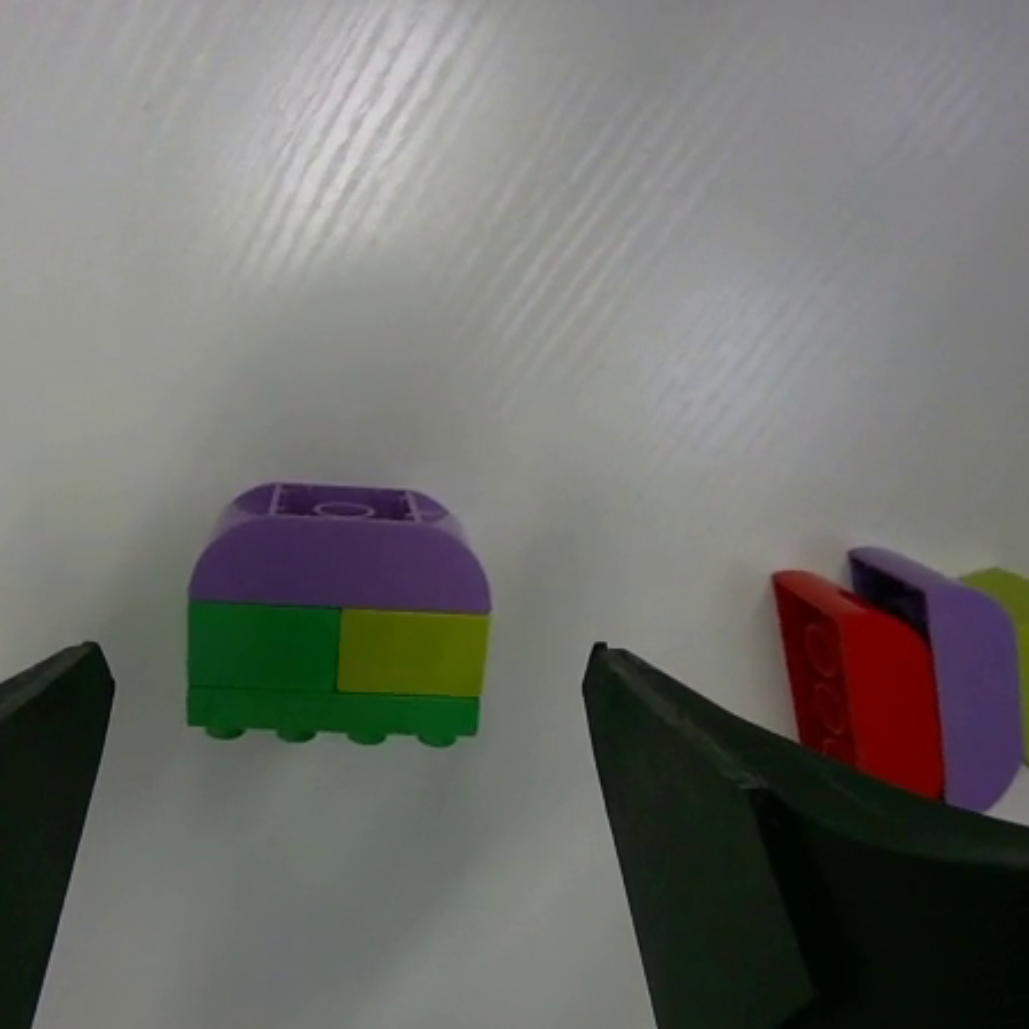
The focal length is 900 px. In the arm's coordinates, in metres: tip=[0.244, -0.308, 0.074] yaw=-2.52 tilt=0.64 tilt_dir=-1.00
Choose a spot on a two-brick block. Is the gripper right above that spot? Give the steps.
Two-brick block: pixel (338, 597)
Going straight down, the gripper lands at: (343, 598)
Offset right in the picture ≈ -0.001 m
Offset up in the picture ≈ 0.001 m
Picture right, in the arm's axes = (cos(yaw), sin(yaw)) = (cos(-2.52), sin(-2.52)) = (-0.813, -0.582)
Picture up, in the arm's axes = (-sin(yaw), cos(yaw)) = (0.582, -0.813)
Move = offset right · picture right + offset up · picture up = -0.001 · (-0.813, -0.582) + 0.001 · (0.582, -0.813) = (0.001, 0.000) m
Goal = tip + move = (0.244, -0.308) + (0.001, 0.000) = (0.245, -0.308) m
Distance to move = √(0.001² + 0.000²) = 0.001 m
Lined up (within 0.02 m)? 0.001 < 0.02, so yes
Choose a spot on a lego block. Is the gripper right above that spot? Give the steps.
Lego block: pixel (963, 624)
Going straight down, the gripper lands at: (343, 598)
Offset right in the picture ≈ 0.137 m
Offset up in the picture ≈ -0.010 m
Picture right, in the arm's axes = (cos(yaw), sin(yaw)) = (cos(-2.52), sin(-2.52)) = (-0.813, -0.582)
Picture up, in the arm's axes = (-sin(yaw), cos(yaw)) = (0.582, -0.813)
Move = offset right · picture right + offset up · picture up = 0.137 · (-0.813, -0.582) + (-0.010) · (0.582, -0.813) = (-0.117, -0.072) m
Goal = tip + move = (0.244, -0.308) + (-0.117, -0.072) = (0.127, -0.380) m
Distance to move = √((-0.117)² + (-0.072)²) = 0.137 m
Lined up (within 0.02 m)? 0.137 ≥ 0.02, so no
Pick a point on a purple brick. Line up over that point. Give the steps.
Purple brick: pixel (292, 544)
Going straight down, the gripper lands at: (343, 598)
Offset right in the picture ≈ -0.010 m
Offset up in the picture ≈ 0.012 m
Picture right, in the arm's axes = (cos(yaw), sin(yaw)) = (cos(-2.52), sin(-2.52)) = (-0.813, -0.582)
Picture up, in the arm's axes = (-sin(yaw), cos(yaw)) = (0.582, -0.813)
Move = offset right · picture right + offset up · picture up = -0.010 · (-0.813, -0.582) + 0.012 · (0.582, -0.813) = (0.015, -0.004) m
Goal = tip + move = (0.244, -0.308) + (0.015, -0.004) = (0.259, -0.312) m
Distance to move = √(0.015² + (-0.004)²) = 0.016 m
Lined up already (within 0.02 m)? 0.016 < 0.02, so yes
